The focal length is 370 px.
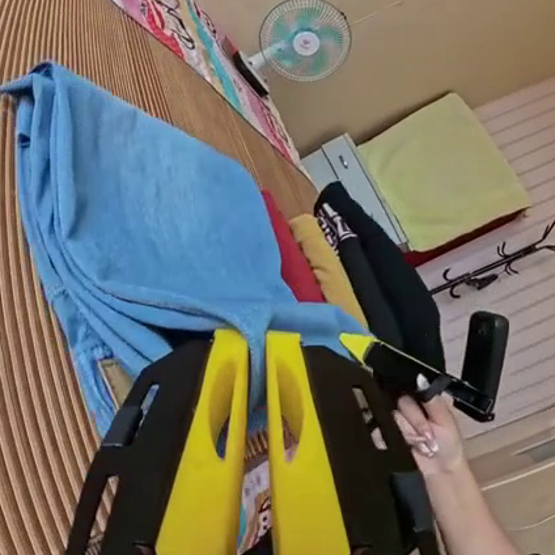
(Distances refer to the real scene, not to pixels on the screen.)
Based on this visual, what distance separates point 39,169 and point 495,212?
96.98 inches

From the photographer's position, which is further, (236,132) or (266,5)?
(266,5)

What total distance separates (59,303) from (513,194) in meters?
2.567

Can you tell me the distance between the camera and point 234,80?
124.8 centimetres

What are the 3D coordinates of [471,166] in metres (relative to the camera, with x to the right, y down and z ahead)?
(1.257, -0.754, 2.209)

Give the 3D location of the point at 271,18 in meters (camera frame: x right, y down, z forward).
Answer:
(-0.016, -1.077, 1.356)

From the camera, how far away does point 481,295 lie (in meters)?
2.367

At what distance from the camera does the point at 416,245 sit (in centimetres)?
226.8

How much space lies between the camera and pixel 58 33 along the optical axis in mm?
370

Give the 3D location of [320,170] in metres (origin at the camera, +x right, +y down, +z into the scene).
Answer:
(0.281, -0.709, 2.423)

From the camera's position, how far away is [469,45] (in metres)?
1.978

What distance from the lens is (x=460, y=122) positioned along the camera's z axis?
7.463ft

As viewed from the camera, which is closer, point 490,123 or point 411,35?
point 411,35

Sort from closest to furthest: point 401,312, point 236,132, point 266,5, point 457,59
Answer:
1. point 401,312
2. point 236,132
3. point 266,5
4. point 457,59

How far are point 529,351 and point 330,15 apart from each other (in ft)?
7.695

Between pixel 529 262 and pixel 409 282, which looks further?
pixel 529 262

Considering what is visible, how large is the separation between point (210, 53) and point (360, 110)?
4.760 ft

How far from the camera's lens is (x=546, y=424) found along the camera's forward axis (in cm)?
203.8

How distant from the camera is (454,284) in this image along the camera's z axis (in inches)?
90.44

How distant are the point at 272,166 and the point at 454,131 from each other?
73.00 inches

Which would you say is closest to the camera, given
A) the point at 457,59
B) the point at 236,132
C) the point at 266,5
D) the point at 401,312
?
the point at 401,312

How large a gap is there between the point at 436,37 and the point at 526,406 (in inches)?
96.81

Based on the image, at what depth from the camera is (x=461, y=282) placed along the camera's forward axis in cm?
228.8
